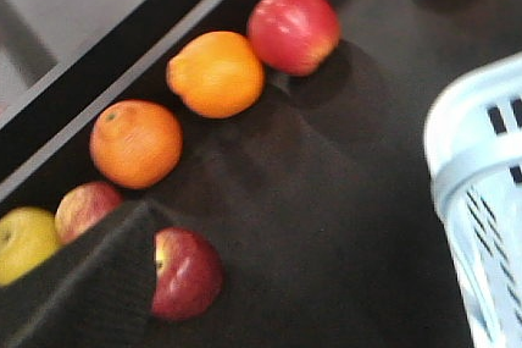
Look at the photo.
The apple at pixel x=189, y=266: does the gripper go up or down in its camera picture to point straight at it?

Down

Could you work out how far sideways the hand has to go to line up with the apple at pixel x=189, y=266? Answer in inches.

Left by 4.9 inches

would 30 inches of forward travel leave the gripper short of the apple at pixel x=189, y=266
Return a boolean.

False

